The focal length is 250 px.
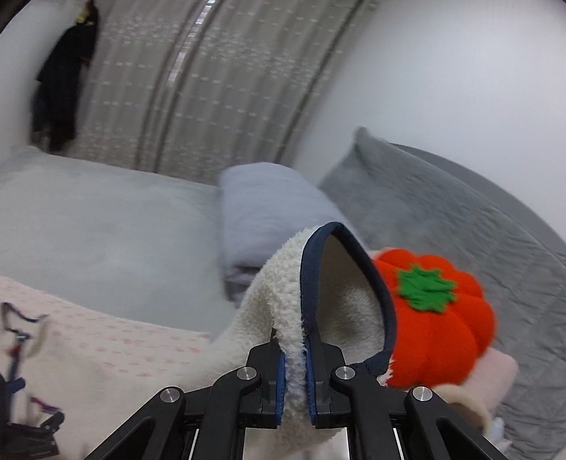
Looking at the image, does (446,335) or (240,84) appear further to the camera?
(240,84)

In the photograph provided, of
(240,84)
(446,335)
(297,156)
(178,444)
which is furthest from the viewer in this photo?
(297,156)

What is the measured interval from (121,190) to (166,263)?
52.2 cm

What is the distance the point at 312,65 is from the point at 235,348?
7.882 feet

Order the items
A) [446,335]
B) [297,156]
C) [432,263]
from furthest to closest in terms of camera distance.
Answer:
[297,156] > [432,263] > [446,335]

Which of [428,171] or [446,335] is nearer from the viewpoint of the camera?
[446,335]

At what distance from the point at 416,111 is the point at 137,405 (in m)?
1.68

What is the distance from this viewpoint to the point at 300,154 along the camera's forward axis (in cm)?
222.5

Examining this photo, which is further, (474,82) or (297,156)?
(297,156)

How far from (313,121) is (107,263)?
2077 mm

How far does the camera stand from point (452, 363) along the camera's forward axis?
29.7cm

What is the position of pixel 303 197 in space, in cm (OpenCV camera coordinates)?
(7.9, -12.8, 96.7)

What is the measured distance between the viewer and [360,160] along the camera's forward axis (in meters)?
1.39

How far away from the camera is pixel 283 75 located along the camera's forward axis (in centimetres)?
191.8

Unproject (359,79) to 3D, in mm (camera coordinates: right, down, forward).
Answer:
(585, -1239, 1694)

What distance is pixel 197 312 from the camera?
1.896ft

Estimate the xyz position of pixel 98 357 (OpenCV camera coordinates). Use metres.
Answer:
(-0.367, 0.230, 0.344)

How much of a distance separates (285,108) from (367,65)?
2.670 feet

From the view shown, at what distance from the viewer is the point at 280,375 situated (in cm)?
7.7

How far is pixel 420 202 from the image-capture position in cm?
98.2

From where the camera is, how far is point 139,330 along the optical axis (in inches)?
17.95

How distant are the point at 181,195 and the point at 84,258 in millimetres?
628

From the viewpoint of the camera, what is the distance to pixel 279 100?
2.03 metres
